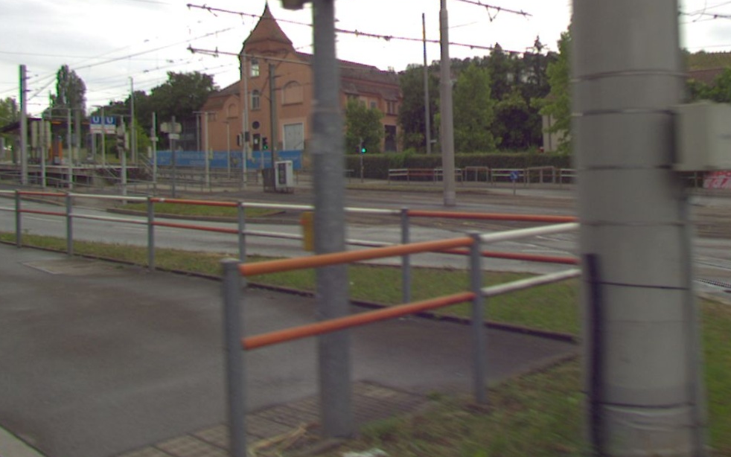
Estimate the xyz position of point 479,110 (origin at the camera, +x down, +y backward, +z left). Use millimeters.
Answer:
(-8507, -54179, -8487)

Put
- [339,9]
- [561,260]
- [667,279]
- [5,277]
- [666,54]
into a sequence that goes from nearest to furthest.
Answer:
[666,54]
[339,9]
[667,279]
[5,277]
[561,260]

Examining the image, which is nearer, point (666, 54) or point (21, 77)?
point (666, 54)

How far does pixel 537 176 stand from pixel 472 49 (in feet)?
64.3

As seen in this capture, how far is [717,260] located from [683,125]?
346 inches

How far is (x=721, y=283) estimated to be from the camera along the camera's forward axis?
29.1ft

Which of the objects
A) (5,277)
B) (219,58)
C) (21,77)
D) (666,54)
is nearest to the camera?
(666,54)

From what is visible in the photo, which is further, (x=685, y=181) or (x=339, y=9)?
(x=339, y=9)

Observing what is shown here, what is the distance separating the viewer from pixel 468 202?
29505 mm

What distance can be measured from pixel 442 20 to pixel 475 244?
13058 millimetres

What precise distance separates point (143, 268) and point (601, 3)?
865cm

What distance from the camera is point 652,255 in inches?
460

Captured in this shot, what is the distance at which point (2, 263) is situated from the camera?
11933mm

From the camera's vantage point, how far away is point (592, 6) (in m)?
3.19

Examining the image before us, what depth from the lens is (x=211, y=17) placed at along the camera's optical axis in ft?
91.5

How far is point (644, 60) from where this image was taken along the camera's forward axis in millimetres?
3089

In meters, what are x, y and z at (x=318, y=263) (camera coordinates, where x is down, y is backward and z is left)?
(0.45, -10.40, 0.61)

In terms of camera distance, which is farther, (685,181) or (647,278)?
(647,278)

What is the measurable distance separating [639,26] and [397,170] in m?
51.9

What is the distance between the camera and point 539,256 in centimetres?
1179

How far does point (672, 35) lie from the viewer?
10.1 ft

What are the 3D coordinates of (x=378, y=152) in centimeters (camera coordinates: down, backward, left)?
(-658, -6612, -131)

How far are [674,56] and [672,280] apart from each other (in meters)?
6.80
